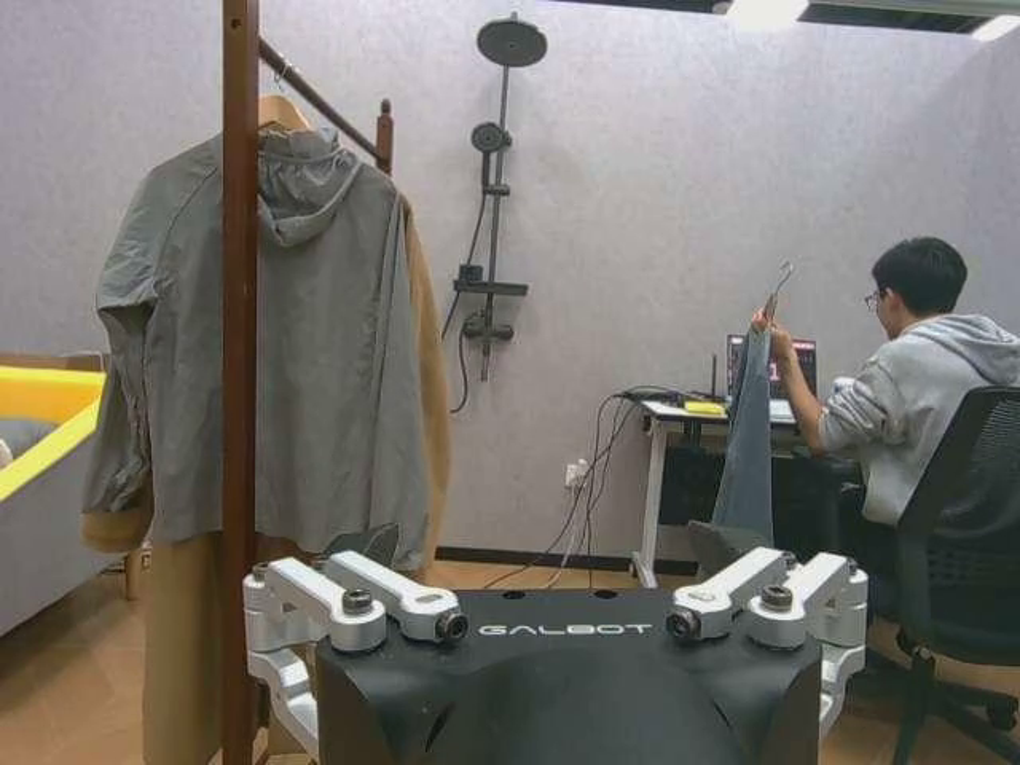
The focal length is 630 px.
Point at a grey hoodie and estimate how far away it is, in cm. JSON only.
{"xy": [901, 402], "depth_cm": 145.4}
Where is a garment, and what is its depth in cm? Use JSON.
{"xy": [345, 466], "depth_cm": 104.5}
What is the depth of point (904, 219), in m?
2.446
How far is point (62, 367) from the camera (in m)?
2.186
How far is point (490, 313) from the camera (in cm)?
241.1
